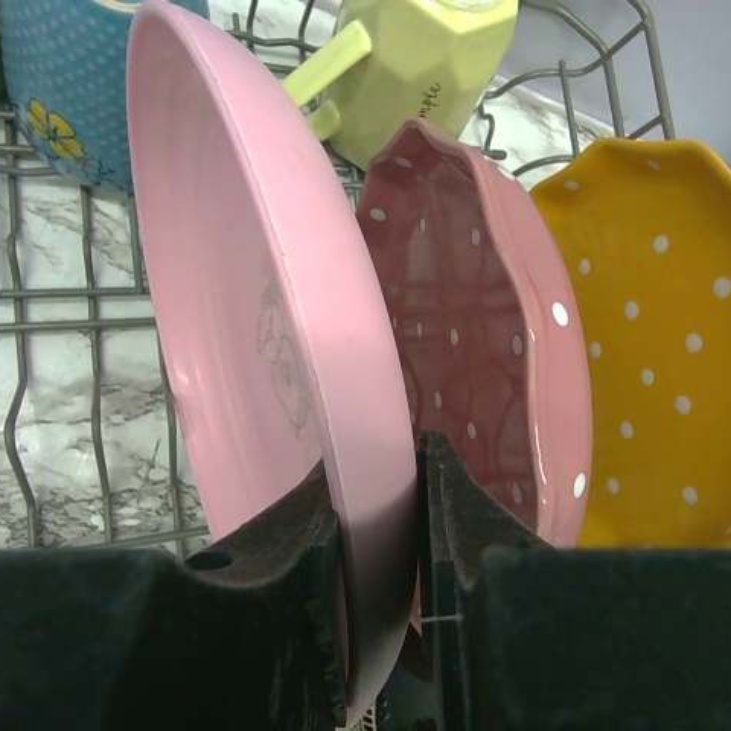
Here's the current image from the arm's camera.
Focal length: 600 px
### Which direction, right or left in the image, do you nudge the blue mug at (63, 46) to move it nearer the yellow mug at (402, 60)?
right

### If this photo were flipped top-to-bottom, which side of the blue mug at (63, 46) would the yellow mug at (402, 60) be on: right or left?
right

